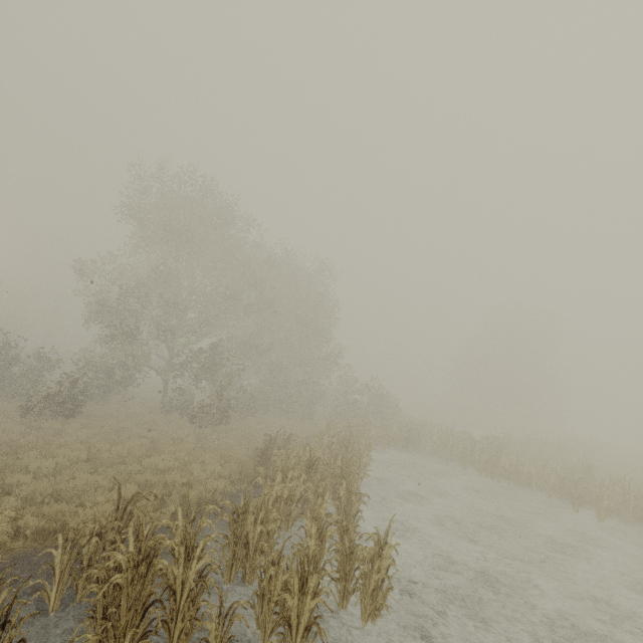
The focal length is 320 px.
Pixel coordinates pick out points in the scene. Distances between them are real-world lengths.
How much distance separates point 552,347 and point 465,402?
1534cm

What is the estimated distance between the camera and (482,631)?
632 cm

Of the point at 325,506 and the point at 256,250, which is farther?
the point at 256,250

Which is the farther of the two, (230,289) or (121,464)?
(230,289)

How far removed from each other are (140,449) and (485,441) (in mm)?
19302

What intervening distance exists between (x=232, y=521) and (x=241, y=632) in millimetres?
1698

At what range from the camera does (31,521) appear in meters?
7.09

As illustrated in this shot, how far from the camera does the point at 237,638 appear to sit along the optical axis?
5.30 m

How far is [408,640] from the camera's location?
5809 millimetres

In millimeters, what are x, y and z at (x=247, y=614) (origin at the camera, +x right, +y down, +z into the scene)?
(-1340, 5313, 5832)

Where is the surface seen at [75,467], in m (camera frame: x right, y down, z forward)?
(-7.61, 4.53, 9.96)

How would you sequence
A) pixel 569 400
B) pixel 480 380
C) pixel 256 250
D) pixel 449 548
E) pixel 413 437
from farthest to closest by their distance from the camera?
1. pixel 569 400
2. pixel 480 380
3. pixel 256 250
4. pixel 413 437
5. pixel 449 548

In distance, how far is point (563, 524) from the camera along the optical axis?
12.5 metres

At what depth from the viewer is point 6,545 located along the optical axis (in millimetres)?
6543

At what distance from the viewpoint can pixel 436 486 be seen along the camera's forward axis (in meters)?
15.1

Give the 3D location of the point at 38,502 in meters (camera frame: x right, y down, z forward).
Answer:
(-7.18, 4.61, 8.16)

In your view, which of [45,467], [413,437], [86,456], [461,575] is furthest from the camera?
[413,437]

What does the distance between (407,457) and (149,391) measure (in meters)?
25.5

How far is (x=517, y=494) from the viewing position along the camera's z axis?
51.2 ft

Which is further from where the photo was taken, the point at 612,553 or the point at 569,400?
the point at 569,400

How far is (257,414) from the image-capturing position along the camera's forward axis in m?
25.6
